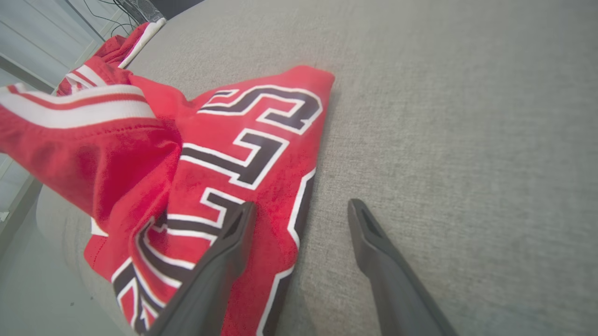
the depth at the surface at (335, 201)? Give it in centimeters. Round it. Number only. 10
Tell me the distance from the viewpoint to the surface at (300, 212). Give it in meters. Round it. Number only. 0.11
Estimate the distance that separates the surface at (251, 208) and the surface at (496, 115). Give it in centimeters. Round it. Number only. 10
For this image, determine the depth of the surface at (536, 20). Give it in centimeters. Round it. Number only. 9
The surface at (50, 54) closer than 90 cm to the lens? No.
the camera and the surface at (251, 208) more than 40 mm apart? Yes.
